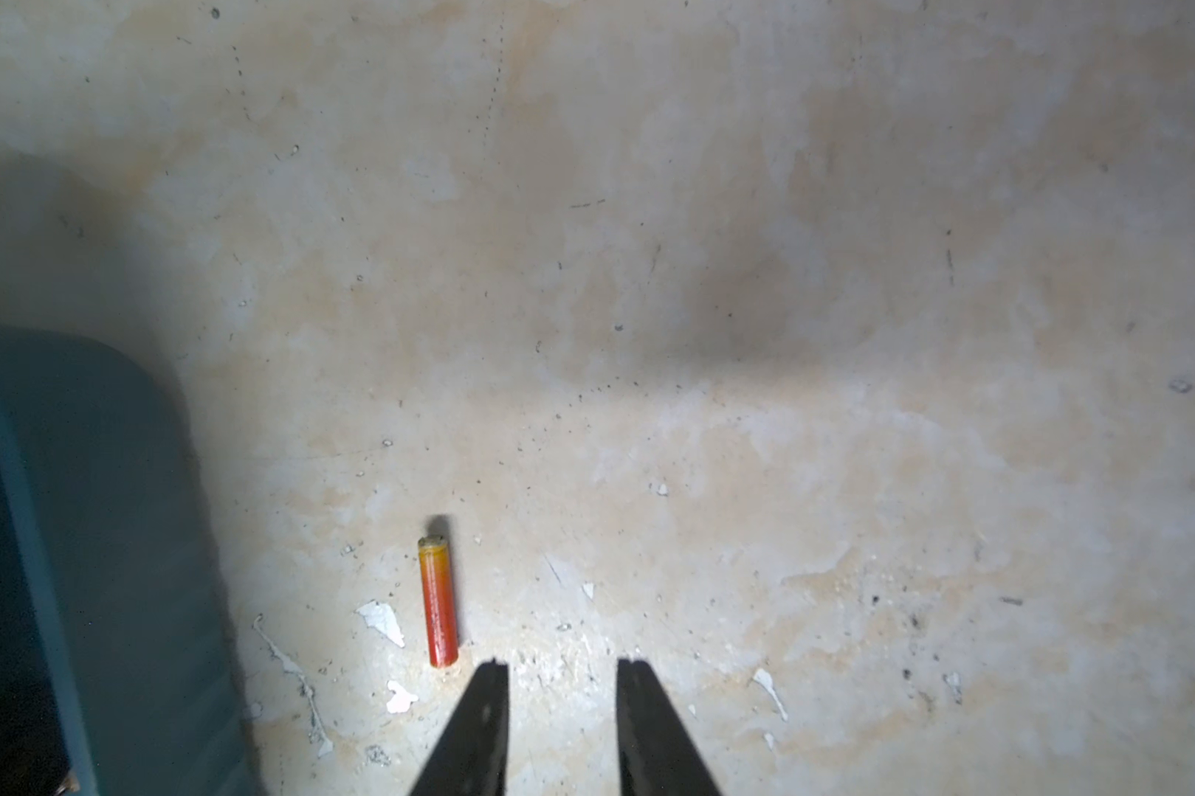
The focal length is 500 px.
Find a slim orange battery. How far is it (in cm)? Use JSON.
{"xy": [434, 560], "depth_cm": 17.3}
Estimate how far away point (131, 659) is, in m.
0.139
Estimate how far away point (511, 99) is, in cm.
17.1
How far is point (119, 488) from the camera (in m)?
0.145
